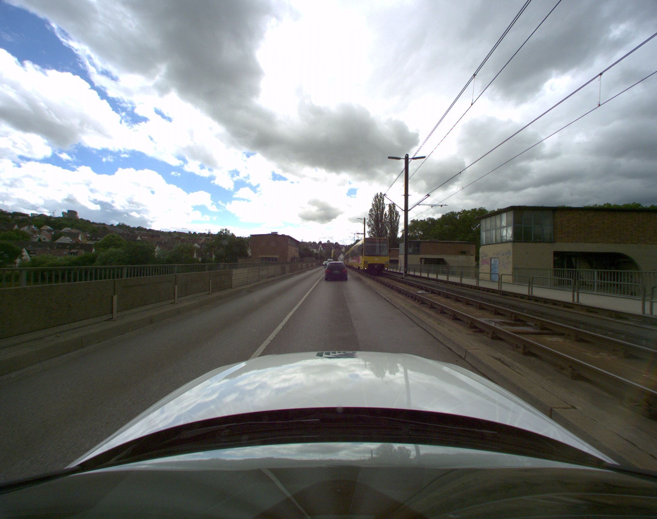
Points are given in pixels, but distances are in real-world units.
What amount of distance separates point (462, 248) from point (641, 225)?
2730 cm

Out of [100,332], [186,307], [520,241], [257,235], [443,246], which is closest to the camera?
[100,332]

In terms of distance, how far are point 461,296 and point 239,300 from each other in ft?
29.5

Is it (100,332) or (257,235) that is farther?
(257,235)

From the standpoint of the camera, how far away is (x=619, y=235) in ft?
56.2

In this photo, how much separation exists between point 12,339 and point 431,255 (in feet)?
153

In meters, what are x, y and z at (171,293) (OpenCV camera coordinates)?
(-4.94, 1.07, 7.53)

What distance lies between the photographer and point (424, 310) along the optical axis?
731 centimetres

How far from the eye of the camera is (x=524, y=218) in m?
17.3

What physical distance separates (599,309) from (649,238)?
17.4 meters

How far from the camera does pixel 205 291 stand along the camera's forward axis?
9455 millimetres

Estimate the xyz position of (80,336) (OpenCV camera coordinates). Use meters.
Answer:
(-4.54, 1.40, 4.42)

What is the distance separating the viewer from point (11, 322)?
380cm

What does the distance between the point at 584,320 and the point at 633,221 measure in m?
20.2

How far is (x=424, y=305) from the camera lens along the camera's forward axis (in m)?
7.99

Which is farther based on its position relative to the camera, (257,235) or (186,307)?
(257,235)

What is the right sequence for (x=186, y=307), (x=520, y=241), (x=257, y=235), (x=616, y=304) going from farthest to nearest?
(x=257, y=235) → (x=520, y=241) → (x=616, y=304) → (x=186, y=307)

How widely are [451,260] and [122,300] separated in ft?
153

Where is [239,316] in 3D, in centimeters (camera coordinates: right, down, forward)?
(-267, 164, 699)

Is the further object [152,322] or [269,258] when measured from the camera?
[269,258]

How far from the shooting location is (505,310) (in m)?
6.56

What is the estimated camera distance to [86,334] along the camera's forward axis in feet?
15.0

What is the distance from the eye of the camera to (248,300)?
9965 mm
